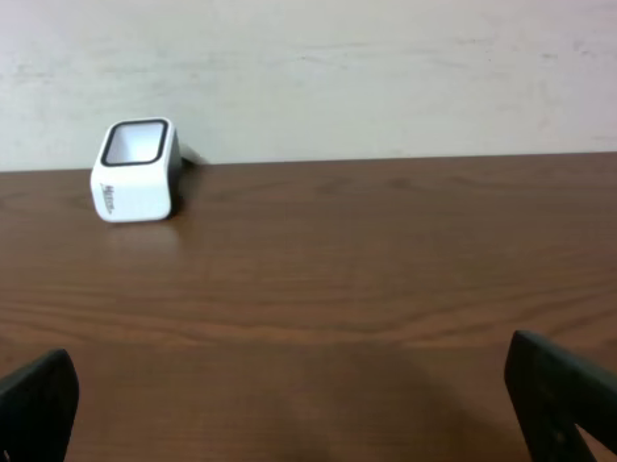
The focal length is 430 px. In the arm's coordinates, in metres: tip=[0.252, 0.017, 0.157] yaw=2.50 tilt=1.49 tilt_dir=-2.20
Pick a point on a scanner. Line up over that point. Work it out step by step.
Scanner: pixel (137, 171)
Spot straight below the gripper: below the image
Offset right in the image ≈ -0.168 m
Offset up in the image ≈ 0.372 m
Image right, in the arm's axes = (cos(yaw), sin(yaw)) = (cos(2.50), sin(2.50)) = (-0.801, 0.598)
Image up, in the arm's axes = (-sin(yaw), cos(yaw)) = (-0.598, -0.801)
Move = offset right × image right + offset up × image up = -0.168 × (-0.801, 0.598) + 0.372 × (-0.598, -0.801) = (-0.088, -0.398) m
Target = tip + move = (0.252, 0.017) + (-0.088, -0.398) = (0.164, -0.381) m
Length of the move = √((-0.088)² + (-0.398)²) = 0.408 m
Lined up to begin with (within 0.02 m)? 0.408 ≥ 0.02, so no
